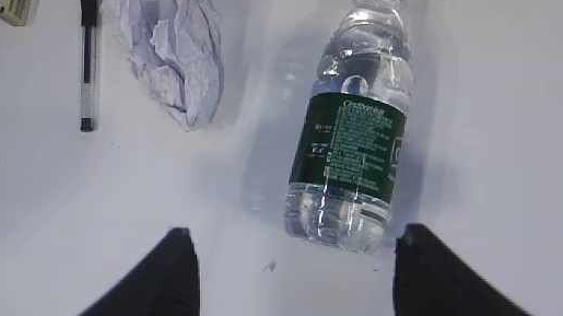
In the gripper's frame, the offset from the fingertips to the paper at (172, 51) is 2.9 in left, 1.0 in down and 9.6 in forward.
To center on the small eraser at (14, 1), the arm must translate left.
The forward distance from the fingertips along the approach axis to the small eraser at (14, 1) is 12.7 in.
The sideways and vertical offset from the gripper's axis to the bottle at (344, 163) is 1.2 in right and 2.5 in down.
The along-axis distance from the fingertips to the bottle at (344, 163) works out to 6.2 in.
